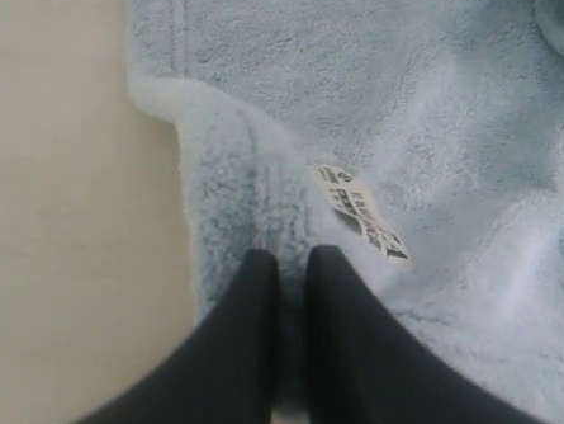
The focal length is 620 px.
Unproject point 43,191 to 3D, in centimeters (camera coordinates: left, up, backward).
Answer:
(8.5, 0.8, -22.4)

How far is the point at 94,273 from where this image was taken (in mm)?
217

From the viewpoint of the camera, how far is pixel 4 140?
22.9 cm

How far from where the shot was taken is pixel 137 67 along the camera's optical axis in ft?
0.786

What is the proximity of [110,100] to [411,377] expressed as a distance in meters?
0.191

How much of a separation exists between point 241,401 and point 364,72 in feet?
0.634

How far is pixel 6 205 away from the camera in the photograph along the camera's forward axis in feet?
0.727

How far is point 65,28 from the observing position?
24.5cm

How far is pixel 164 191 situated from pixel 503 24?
158mm

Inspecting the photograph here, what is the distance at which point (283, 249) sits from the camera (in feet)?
0.420

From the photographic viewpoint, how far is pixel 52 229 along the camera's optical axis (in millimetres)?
220

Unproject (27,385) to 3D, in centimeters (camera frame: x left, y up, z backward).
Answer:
(8.0, -5.4, -20.5)

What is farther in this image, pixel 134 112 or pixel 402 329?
pixel 134 112

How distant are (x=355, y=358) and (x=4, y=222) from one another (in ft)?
0.579

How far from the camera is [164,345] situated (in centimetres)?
21.2

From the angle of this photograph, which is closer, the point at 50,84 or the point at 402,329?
the point at 402,329

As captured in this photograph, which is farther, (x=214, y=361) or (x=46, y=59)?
(x=46, y=59)

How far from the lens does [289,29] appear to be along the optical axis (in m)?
0.248

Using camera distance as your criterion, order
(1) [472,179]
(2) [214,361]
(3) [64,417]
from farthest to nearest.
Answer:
1. (1) [472,179]
2. (3) [64,417]
3. (2) [214,361]

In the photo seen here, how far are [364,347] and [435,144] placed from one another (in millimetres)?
168

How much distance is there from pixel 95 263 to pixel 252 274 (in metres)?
0.129

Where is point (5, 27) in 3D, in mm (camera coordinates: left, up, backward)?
(109, 73, -243)

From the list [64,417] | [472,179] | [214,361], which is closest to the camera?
[214,361]
